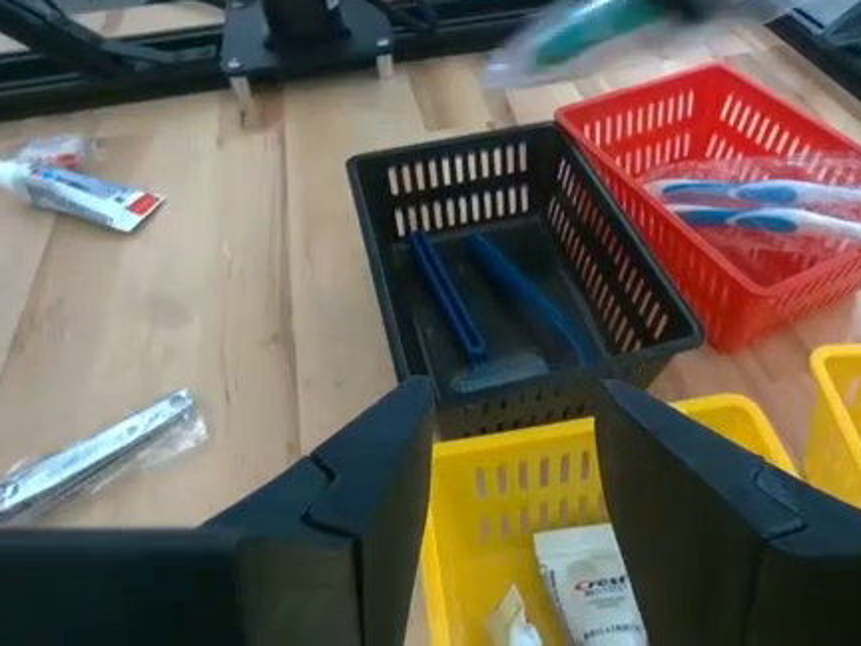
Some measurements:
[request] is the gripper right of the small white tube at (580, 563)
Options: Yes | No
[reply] No
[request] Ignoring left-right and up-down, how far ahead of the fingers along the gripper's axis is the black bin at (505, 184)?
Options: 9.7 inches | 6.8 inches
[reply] 9.7 inches
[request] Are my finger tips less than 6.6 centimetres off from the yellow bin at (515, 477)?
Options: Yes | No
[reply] No
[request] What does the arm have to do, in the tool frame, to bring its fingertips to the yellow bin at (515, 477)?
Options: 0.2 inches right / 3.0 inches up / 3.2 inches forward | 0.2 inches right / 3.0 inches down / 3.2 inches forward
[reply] 0.2 inches right / 3.0 inches down / 3.2 inches forward
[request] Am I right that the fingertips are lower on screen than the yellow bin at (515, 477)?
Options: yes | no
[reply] no
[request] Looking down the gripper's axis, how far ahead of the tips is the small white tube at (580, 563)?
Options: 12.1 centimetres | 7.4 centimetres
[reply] 7.4 centimetres
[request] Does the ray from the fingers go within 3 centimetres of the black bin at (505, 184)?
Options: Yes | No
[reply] Yes
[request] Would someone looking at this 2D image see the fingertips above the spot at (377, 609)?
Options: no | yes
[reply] yes
